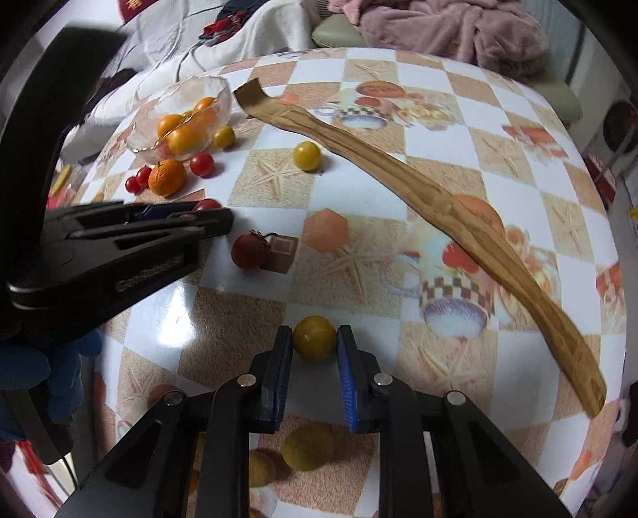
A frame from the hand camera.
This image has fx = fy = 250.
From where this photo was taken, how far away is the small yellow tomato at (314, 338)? 11.1 centimetres
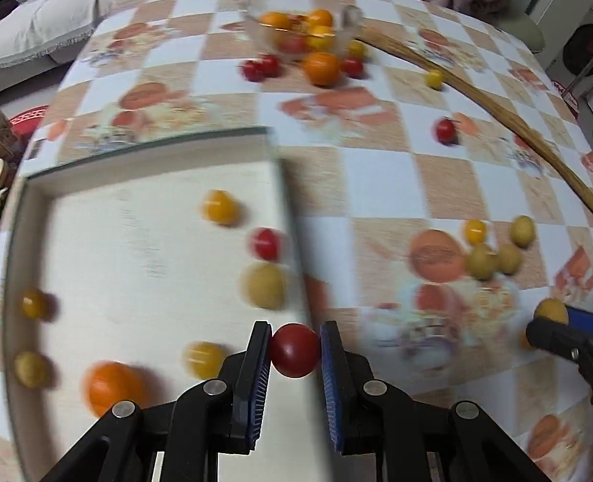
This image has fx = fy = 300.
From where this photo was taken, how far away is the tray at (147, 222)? 19.5 centimetres
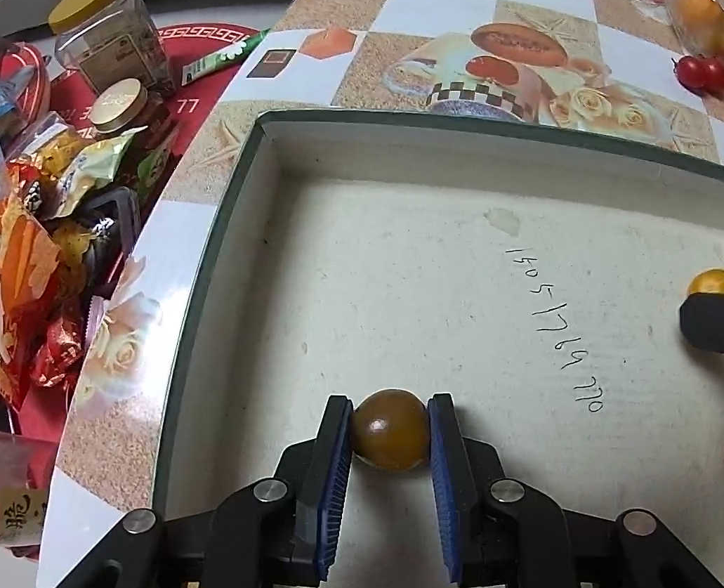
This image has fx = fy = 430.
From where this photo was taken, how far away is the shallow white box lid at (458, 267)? 14.7 centimetres
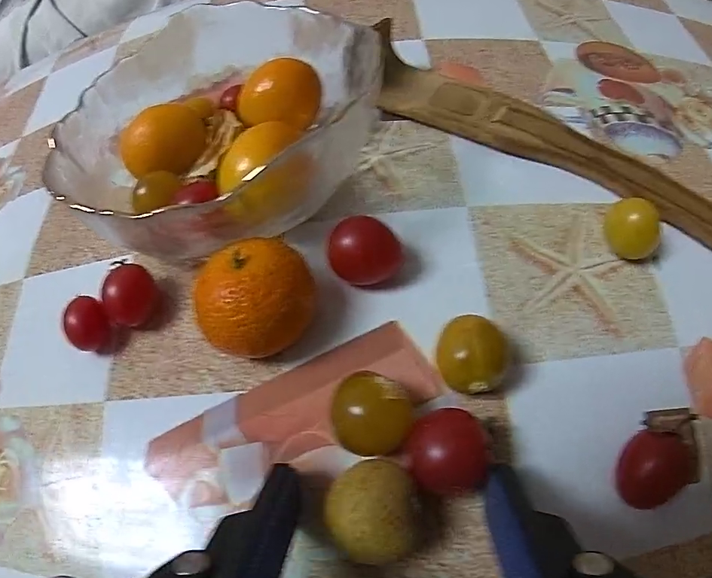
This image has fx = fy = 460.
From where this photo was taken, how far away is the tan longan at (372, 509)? 9.8 centimetres
